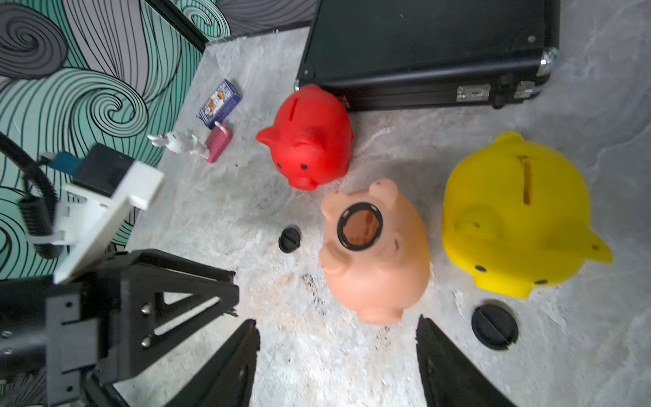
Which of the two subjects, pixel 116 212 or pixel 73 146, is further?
pixel 73 146

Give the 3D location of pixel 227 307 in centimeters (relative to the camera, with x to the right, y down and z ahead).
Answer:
(-8.9, 8.5, 19.5)

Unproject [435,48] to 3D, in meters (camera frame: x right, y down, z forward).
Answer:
(0.117, -0.160, 0.258)

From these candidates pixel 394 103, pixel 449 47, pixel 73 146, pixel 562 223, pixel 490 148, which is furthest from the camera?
pixel 73 146

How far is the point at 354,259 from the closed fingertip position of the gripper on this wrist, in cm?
10.3

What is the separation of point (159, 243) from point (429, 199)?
510mm

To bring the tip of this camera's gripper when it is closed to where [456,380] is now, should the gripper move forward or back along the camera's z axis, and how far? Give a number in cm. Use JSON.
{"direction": "back", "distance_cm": 3.4}

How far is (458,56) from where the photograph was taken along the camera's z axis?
24.4 centimetres

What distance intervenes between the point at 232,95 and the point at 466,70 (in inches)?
16.24

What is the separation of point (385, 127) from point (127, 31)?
62.3 cm

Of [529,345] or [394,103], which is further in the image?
[394,103]

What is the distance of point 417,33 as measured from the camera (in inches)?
10.71

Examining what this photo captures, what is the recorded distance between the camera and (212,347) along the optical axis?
0.35 metres

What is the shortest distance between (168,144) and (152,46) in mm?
343

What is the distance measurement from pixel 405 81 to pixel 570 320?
0.27 metres

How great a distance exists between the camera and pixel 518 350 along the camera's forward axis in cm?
21.3

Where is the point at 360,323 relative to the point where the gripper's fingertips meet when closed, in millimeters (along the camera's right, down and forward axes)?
(34, 85, 177)

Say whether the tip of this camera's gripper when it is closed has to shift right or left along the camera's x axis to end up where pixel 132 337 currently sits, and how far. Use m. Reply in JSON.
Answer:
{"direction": "left", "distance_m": 0.129}

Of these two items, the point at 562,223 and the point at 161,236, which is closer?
the point at 562,223

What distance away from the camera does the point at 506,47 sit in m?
0.23

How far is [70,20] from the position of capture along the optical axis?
0.44 metres

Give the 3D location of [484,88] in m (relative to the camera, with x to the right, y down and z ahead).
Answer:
(0.164, -0.113, 0.245)

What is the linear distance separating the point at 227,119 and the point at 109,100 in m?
0.28

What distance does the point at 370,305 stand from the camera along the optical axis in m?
0.19

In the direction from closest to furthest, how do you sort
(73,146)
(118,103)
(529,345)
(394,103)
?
1. (529,345)
2. (394,103)
3. (73,146)
4. (118,103)

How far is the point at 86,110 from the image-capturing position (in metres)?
0.48

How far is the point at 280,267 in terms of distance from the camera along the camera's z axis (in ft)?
1.09
